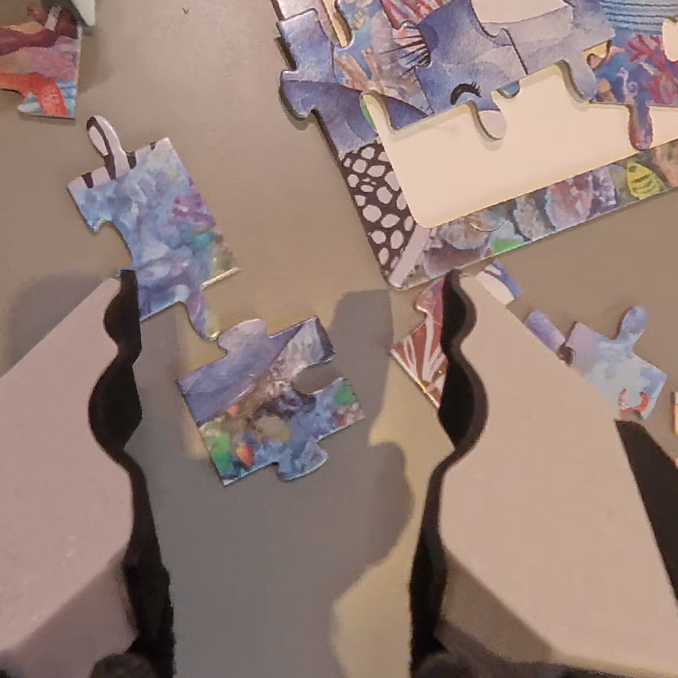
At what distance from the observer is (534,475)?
8.4 cm

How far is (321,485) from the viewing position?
187mm

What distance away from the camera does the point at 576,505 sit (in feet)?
0.263

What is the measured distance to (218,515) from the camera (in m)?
0.180

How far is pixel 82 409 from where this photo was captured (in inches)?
3.50

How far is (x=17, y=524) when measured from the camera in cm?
7.1

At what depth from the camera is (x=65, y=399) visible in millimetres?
90

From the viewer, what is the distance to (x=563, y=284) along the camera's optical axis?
208mm

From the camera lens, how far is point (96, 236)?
0.597 feet

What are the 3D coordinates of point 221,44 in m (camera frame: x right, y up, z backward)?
(-0.038, 0.094, -0.196)
